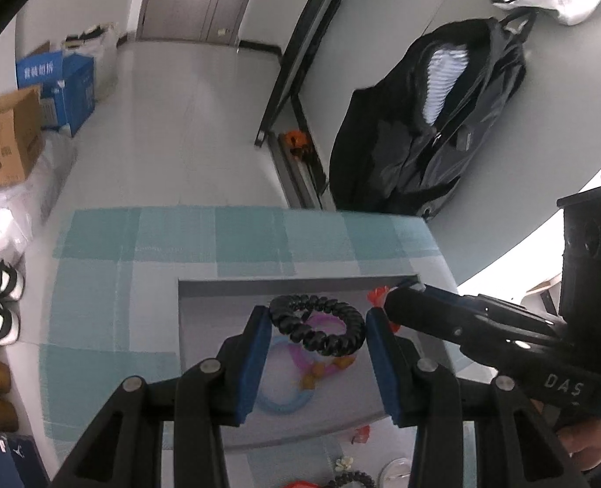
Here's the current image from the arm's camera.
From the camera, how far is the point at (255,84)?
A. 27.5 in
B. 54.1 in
B
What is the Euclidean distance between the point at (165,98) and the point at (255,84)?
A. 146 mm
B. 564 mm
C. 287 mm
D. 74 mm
B
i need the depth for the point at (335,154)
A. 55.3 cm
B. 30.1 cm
A
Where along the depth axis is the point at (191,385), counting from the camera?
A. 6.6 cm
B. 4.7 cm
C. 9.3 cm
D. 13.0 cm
A
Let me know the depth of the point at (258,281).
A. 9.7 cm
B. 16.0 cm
B
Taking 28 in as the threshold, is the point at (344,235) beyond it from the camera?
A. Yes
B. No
B
